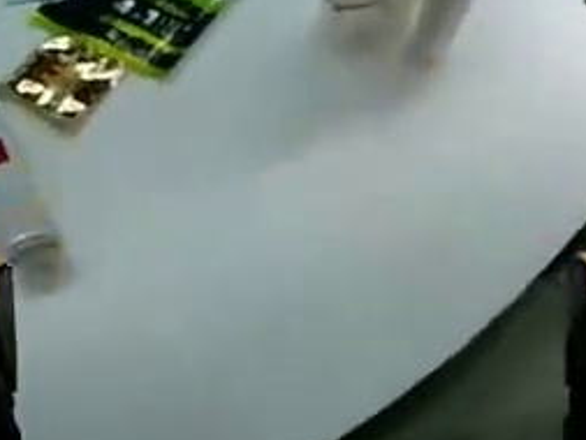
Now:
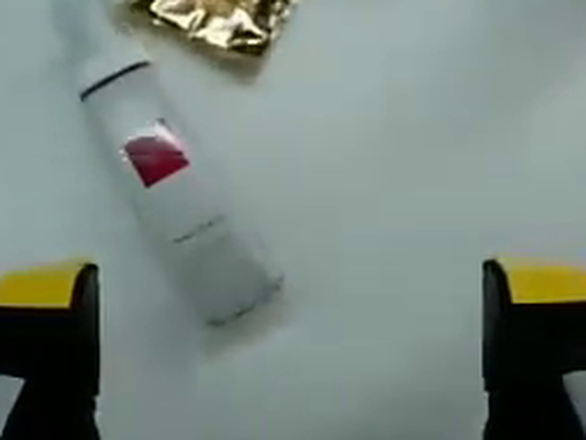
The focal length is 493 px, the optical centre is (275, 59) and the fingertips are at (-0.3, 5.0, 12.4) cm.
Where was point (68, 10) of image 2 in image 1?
out of view
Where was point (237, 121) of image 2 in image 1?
[60, 158]
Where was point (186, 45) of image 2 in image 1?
[35, 111]
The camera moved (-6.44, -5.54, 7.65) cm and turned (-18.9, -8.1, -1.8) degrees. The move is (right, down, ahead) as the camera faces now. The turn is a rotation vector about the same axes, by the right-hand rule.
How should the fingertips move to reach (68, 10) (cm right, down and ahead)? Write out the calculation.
Same point in image 1: out of view, so can't triangulate
Depth ≈ 16.3 cm
Right of the camera ≈ -7.3 cm
Down from the camera ≈ -1.7 cm
From the fingertips = (right, down, depth) - fingertips = (-7.3, -1.7, 16.3) - (-0.3, 5.0, 12.4) = (-7.0, -6.7, 3.9) cm
Is that point where the fingertips would close? no
